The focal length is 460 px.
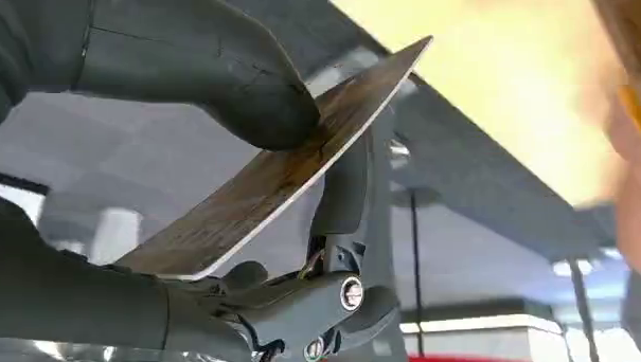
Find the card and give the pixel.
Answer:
[277, 181]

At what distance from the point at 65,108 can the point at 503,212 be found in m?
2.336

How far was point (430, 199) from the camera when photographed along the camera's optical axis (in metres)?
2.557

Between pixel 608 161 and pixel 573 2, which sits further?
pixel 608 161

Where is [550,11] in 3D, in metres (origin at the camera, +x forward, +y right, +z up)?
(0.266, 0.130, 0.097)

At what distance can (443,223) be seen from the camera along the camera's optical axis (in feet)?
9.509

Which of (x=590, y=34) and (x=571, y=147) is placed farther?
(x=571, y=147)

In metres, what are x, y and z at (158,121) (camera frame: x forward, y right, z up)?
(1.888, -0.677, 0.249)

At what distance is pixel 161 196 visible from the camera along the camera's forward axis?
103.65 inches

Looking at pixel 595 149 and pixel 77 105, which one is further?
pixel 77 105

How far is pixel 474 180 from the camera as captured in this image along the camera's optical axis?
232.7cm

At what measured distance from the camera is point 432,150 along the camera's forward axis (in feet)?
6.733

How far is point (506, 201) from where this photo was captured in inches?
100.90

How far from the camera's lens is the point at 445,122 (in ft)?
5.993

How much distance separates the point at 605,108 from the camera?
359 millimetres

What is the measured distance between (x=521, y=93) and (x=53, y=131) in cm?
213.0

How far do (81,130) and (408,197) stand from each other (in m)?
1.655

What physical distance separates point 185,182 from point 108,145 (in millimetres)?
470
